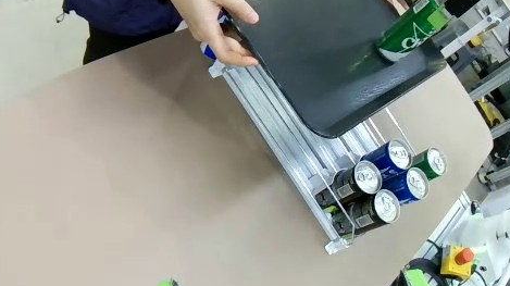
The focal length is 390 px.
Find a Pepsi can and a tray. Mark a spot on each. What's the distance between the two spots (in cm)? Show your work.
Pepsi can: at (393, 158), depth ≈ 58.3 cm
Tray: at (322, 10), depth ≈ 57.0 cm
Gap in the image plane ≈ 25.3 cm
Depth gap = 58.3 - 57.0 = 1.3 cm
Distance = √(gap in the image plane² + depth gap²) = √(25.3² + 1.3²) = 25.3 cm
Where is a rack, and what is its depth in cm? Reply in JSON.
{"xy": [310, 158], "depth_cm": 68.6}
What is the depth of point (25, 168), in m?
0.48
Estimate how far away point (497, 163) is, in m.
2.29
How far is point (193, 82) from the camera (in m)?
0.64
